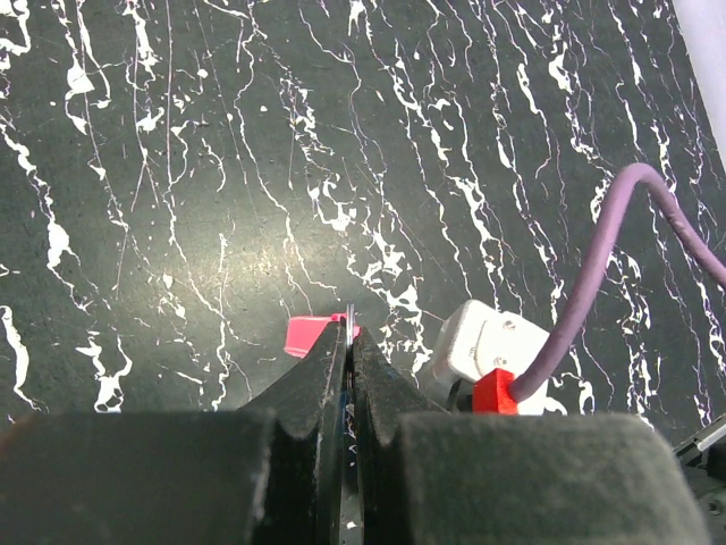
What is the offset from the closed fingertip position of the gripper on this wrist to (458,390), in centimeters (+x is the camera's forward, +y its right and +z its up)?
(2.6, 4.3, -2.6)

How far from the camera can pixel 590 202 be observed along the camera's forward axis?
18.00 inches

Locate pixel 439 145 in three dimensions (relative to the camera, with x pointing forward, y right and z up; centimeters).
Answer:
(39.4, 7.5, 11.5)

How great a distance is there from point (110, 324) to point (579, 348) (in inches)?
15.82

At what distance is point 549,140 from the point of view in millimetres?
446

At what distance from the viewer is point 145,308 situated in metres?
0.290

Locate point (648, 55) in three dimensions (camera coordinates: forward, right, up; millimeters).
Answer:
(526, 351, 263)

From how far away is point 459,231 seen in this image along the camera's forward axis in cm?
39.1

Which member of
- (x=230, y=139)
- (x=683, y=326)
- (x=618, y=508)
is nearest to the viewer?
(x=618, y=508)

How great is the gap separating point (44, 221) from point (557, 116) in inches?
18.09

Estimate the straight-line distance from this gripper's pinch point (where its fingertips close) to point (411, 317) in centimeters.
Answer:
21.9

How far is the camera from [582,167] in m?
0.459

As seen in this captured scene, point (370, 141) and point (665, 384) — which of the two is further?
point (665, 384)

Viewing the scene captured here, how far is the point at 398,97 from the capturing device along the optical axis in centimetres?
38.4

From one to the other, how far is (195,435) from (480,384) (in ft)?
0.489

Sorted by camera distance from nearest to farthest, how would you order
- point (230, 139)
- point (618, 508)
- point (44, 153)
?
point (618, 508)
point (44, 153)
point (230, 139)

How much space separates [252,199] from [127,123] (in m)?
0.096

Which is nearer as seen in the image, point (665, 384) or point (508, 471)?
point (508, 471)

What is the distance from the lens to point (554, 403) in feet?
1.339

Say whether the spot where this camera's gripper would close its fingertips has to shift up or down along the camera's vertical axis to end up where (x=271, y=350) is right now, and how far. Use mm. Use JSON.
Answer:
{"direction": "down", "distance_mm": 34}

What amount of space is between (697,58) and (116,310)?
718mm

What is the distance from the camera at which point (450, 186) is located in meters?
0.393

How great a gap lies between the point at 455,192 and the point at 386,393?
0.333m

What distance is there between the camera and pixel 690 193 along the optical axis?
0.523 meters

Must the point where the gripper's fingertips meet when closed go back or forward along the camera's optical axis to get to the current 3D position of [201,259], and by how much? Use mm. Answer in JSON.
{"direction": "forward", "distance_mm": 157}

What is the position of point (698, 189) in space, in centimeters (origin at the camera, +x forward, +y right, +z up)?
(53.0, 41.4, 10.4)

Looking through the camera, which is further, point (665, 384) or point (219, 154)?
point (665, 384)
